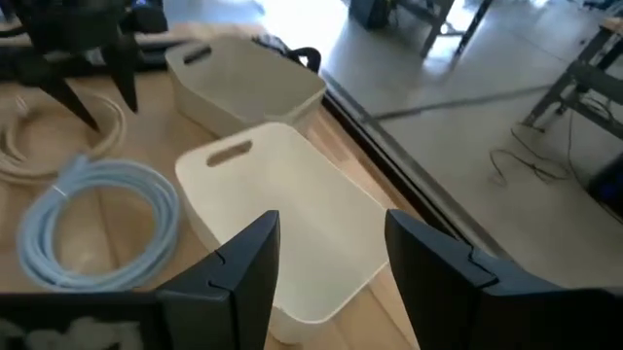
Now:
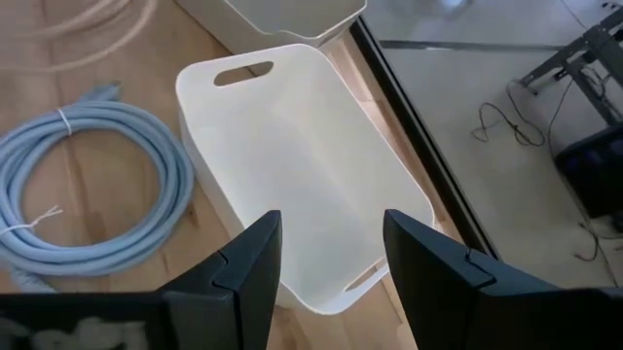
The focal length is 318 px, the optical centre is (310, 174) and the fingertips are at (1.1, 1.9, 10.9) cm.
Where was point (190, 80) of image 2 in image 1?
[186, 165]
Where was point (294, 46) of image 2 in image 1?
[267, 124]
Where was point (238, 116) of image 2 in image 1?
[231, 188]
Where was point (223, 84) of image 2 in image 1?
[214, 164]
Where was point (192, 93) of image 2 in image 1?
[190, 175]
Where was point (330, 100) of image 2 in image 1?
[305, 161]
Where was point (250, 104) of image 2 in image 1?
[240, 177]
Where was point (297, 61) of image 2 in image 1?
[272, 136]
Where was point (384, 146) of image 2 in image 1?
[360, 193]
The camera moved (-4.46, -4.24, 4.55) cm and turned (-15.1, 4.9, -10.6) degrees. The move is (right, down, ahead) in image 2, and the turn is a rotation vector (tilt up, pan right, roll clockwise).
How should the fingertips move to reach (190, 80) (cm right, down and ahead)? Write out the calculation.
In image 1: (186, 165)
Lens distortion: small
With the camera's turn undone = (186, 165) rotated by (15.1, -4.9, 10.6) degrees = (158, 49)
Parallax in x = 158 - 190 = -32 px
Pixels from centre = 158 - 310 = -152 px
Depth = (focal length · move right - pixels from centre · move ahead) / parallax = (318 · (-4.46) - (-152) · 4.55) / (-32) = (-1418.28 - (-691.6)) / (-32) = -726.68 / (-32) = 22.7 cm
Right of the camera = (x - centre x) · depth / focal length = (190 - 310) · 22.7 / 318 = -8.6 cm
Down from the camera = (y - centre y) · depth / focal length = (80 - 174) · 22.7 / 318 = -6.7 cm
Offset = (right, down, depth) - fingertips = (-8.6, -6.7, 22.7) - (1.1, 1.9, 10.9) = (-9.7, -8.6, 11.8) cm
Between the fingers? no
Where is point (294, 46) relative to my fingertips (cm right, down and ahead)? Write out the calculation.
In image 1: (267, 124)
Lens distortion: small
With the camera's turn undone = (267, 124) rotated by (15.1, -4.9, 10.6) degrees = (253, 20)
Parallax in x = 253 - 294 = -41 px
Pixels from centre = 253 - 310 = -57 px
Depth = (focal length · move right - pixels from centre · move ahead) / parallax = (318 · (-4.46) - (-57) · 4.55) / (-41) = (-1418.28 - (-259.35)) / (-41) = -1158.93 / (-41) = 28.3 cm
Right of the camera = (x - centre x) · depth / focal length = (294 - 310) · 28.3 / 318 = -1.4 cm
Down from the camera = (y - centre y) · depth / focal length = (46 - 174) · 28.3 / 318 = -11.4 cm
Offset = (right, down, depth) - fingertips = (-1.4, -11.4, 28.3) - (1.1, 1.9, 10.9) = (-2.5, -13.3, 17.4) cm
Between the fingers? no
